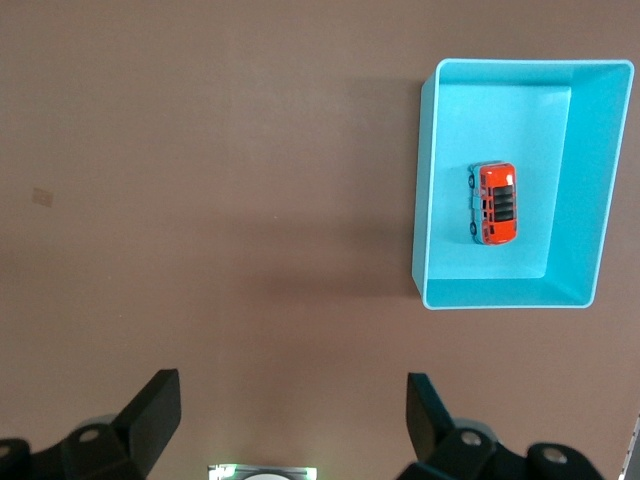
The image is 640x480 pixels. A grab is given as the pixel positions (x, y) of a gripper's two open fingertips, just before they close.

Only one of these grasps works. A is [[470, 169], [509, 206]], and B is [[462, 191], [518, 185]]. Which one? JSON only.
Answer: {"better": "B", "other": "slips"}

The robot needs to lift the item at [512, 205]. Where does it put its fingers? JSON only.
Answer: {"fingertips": [[461, 200], [519, 202]]}

